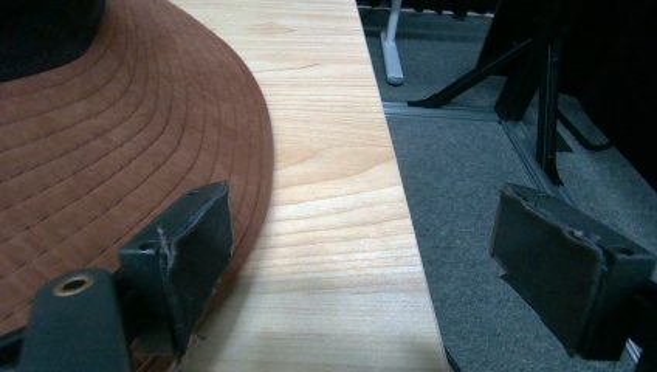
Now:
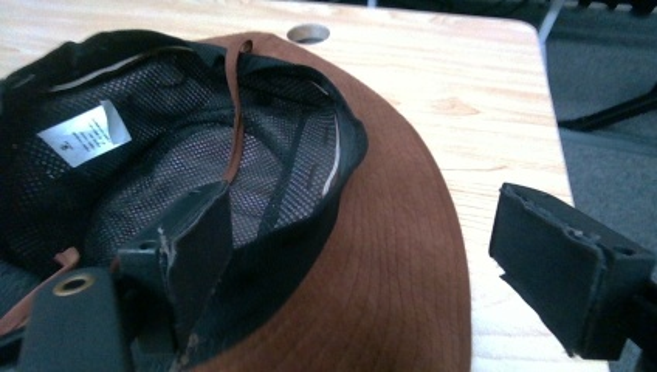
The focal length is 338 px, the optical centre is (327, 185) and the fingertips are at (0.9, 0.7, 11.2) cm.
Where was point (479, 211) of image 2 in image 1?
[290, 97]
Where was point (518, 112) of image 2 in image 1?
[330, 28]
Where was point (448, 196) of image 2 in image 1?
[256, 87]
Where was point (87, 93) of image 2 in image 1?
out of view
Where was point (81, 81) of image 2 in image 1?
out of view
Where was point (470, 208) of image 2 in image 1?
[280, 96]
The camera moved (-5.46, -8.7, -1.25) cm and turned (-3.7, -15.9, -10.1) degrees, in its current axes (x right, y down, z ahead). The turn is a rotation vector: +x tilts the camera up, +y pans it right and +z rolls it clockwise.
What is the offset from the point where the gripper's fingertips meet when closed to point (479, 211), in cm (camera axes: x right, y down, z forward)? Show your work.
In image 1: (290, 97)
Lens distortion: small
Corrected for the turn = (290, 97) rotated by (3.7, 15.9, 10.1) degrees = (403, 75)
Parallax in y = 75 - 211 = -136 px
Pixels from centre = 75 - 185 = -110 px
Depth = (focal length * move down - pixels from centre * move ahead) / parallax = (338 * (-8.7) - (-110) * (-1.25)) / (-136) = (-2940.6 - 137.5) / (-136) = -3078.1 / (-136) = 22.6 cm
Right of the camera = (x - centre x) * depth / focal length = (479 - 327) * 22.6 / 338 = 10.2 cm
Down from the camera = (y - centre y) * depth / focal length = (211 - 185) * 22.6 / 338 = 1.7 cm
Offset = (right, down, depth) - fingertips = (10.2, 1.7, 22.6) - (0.9, 0.7, 11.2) = (9.3, 1.0, 11.4) cm
Would the fingertips close on that exact spot? no
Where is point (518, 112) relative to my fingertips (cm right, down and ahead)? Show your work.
In image 1: (330, 28)
Lens distortion: small
Corrected for the turn = (330, 28) rotated by (3.7, 15.9, 10.1) degrees = (461, 3)
Parallax in y = 3 - 112 = -109 px
Pixels from centre = 3 - 185 = -182 px
Depth = (focal length * move down - pixels from centre * move ahead) / parallax = (338 * (-8.7) - (-182) * (-1.25)) / (-109) = (-2940.6 - 227.5) / (-109) = -3168.1 / (-109) = 29.1 cm
Right of the camera = (x - centre x) * depth / focal length = (518 - 327) * 29.1 / 338 = 16.4 cm
Down from the camera = (y - centre y) * depth / focal length = (112 - 185) * 29.1 / 338 = -6.3 cm
Offset = (right, down, depth) - fingertips = (16.4, -6.3, 29.1) - (0.9, 0.7, 11.2) = (15.5, -7.0, 17.9) cm
Would the fingertips close on that exact spot? no
